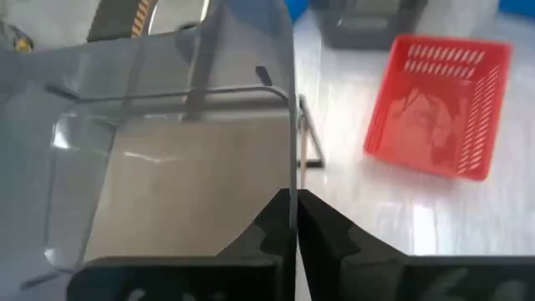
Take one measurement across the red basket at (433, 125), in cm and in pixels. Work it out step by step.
Physical size ~ 16.3 cm
Opposite edges: (424, 170), (450, 38)
Size in the image = sqrt((450 - 424)**2 + (170 - 38)**2) = 135 px
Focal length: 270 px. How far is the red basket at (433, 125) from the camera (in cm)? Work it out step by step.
Depth = focal length * physical size / size in the image = 270 * 16.3 / 135 = 32.6 cm
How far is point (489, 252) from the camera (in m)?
0.291
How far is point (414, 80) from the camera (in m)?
0.370
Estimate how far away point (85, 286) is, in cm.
3.6
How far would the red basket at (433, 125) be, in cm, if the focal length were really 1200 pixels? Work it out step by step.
Depth = focal length * physical size / size in the image = 1200 * 16.3 / 135 = 144.9 cm
